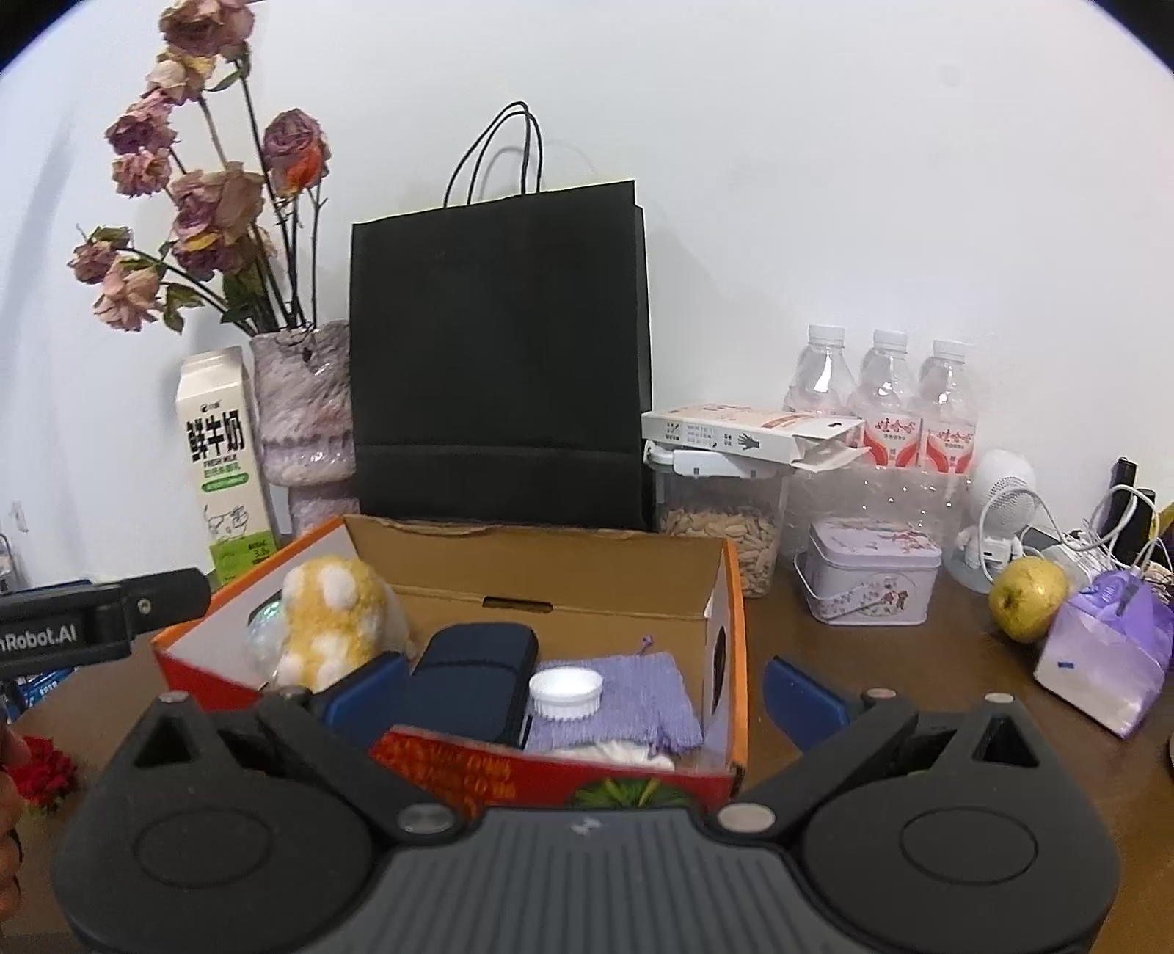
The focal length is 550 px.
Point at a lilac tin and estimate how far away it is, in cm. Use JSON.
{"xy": [869, 579], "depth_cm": 37.1}
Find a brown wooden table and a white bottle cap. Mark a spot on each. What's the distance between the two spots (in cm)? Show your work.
Brown wooden table: at (880, 675), depth ~ 32.6 cm
White bottle cap: at (564, 693), depth ~ 28.3 cm
Gap in the image plane ~ 21.3 cm
Depth gap = 32.6 - 28.3 = 4.3 cm
Total distance = sqrt(gap in the image plane**2 + depth gap**2) = sqrt(21.3**2 + 4.3**2) = 21.7 cm
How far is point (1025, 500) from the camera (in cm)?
37.9
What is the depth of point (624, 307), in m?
0.35
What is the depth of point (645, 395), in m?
0.40
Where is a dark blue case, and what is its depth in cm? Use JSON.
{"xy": [470, 679], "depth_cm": 28.4}
